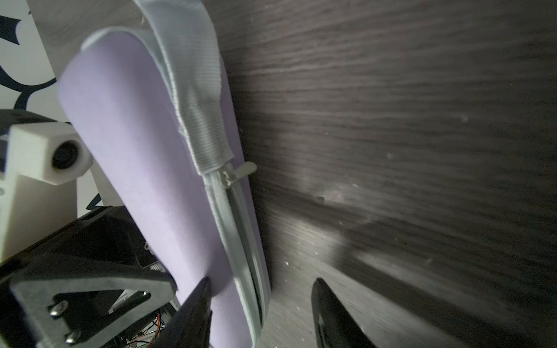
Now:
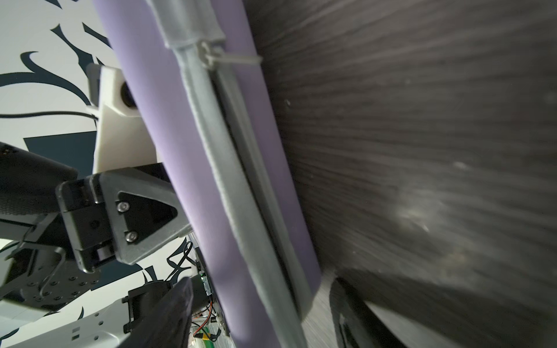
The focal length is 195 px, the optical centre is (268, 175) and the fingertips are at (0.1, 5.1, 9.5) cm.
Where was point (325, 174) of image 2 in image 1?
[274, 188]
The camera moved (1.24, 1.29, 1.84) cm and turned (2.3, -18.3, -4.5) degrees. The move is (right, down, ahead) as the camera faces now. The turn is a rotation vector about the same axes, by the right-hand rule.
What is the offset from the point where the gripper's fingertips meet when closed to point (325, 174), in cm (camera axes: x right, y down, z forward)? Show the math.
Match in image 1: (274, 188)
Lens distortion: small
With the camera's turn undone = (274, 188) rotated by (-2.3, 18.3, 4.5) degrees = (338, 200)
Shift in y = 200 − 174 = 26 px
Pixels from centre = 200 − 175 = 25 px
Depth = (focal length × move down − pixels from centre × move ahead) / shift = (195 × 1.29 − 25 × 1.84) / 26 = (251.55 − 46) / 26 = 205.55 / 26 = 7.9 cm
Right of the camera = (x − centre x) × depth / focal length = (325 − 268) × 7.9 / 195 = 2.3 cm
Down from the camera = (y − centre y) × depth / focal length = (174 − 175) × 7.9 / 195 = 0.0 cm
Offset = (right, down, depth) − fingertips = (2.3, 0.0, 7.9) − (0.1, 5.1, 9.5) = (2.2, -5.1, -1.6) cm
Between the fingers? no
